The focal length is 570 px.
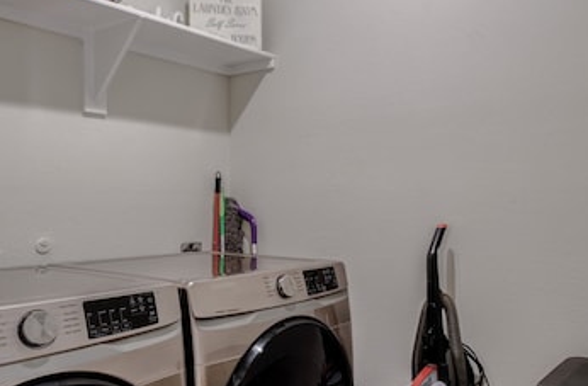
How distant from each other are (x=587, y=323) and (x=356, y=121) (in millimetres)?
988

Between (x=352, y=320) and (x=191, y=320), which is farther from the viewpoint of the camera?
(x=352, y=320)

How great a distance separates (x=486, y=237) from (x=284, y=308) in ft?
2.28

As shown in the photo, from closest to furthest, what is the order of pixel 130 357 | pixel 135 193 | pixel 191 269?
pixel 130 357 < pixel 191 269 < pixel 135 193

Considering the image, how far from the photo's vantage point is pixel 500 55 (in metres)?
1.79

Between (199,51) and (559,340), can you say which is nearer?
(559,340)

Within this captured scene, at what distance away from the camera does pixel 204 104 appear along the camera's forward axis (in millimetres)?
2346

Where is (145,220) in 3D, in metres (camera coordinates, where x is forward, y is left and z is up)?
(2.09, 0.55, -0.10)

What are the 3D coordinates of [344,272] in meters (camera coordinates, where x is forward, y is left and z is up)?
(1.94, -0.17, -0.27)

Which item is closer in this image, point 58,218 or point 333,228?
point 58,218

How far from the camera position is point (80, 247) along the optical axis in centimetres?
188

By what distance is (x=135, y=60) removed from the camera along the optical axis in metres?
2.05

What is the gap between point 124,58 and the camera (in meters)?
2.02

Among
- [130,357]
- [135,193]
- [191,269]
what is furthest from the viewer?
[135,193]

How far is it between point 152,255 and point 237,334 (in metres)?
0.76

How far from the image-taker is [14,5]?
5.45ft

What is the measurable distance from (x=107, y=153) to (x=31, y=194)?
1.01 feet

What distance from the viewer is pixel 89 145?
1.91m

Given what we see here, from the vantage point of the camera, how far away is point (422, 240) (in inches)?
76.2

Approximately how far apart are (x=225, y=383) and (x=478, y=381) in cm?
87

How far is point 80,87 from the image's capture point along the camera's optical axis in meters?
1.89

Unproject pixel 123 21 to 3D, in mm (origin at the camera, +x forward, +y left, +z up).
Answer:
(1786, 547, 550)

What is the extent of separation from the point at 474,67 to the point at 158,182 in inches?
47.2
